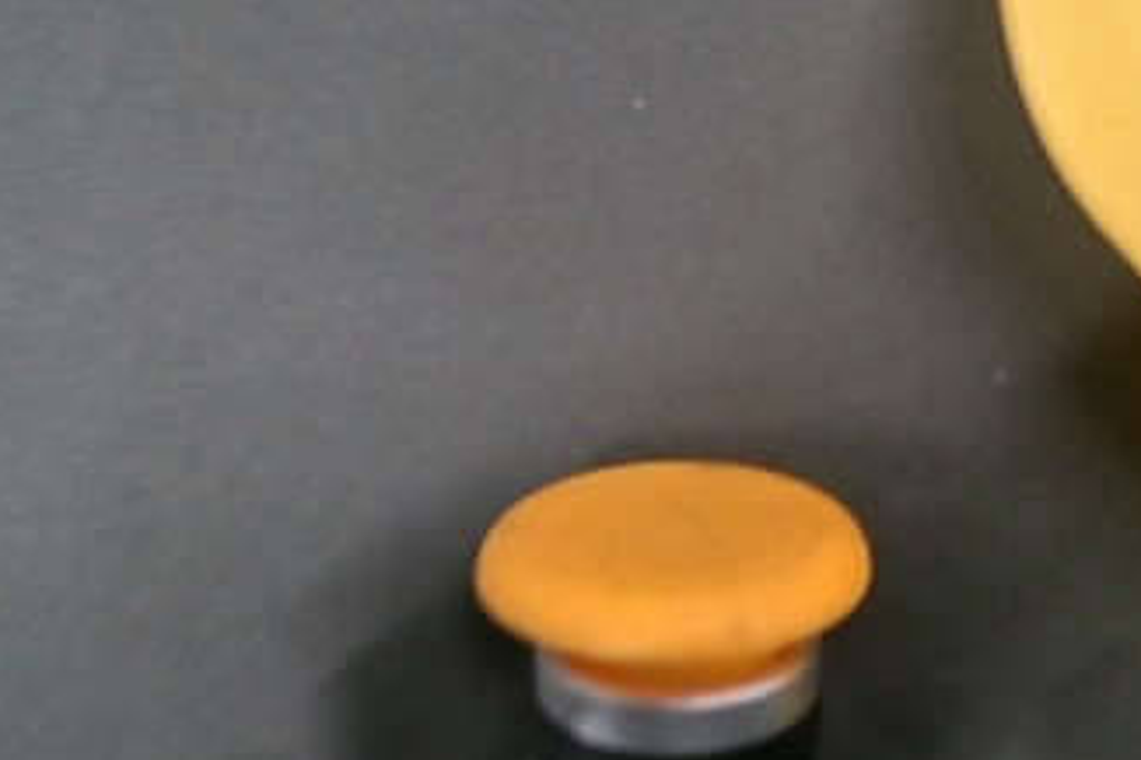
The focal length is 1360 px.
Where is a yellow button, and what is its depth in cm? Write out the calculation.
Position in the image: (666, 572)
Opposite edges: (477, 579), (869, 579)
Size in pixels = 869 - 477 = 392 px
True size ≈ 3.8 cm
Distance = focal length × true size / size in pixels = 1360 × 3.8 / 392 = 13.2 cm
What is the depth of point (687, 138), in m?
0.14
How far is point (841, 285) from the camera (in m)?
0.15
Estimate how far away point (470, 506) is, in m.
0.15
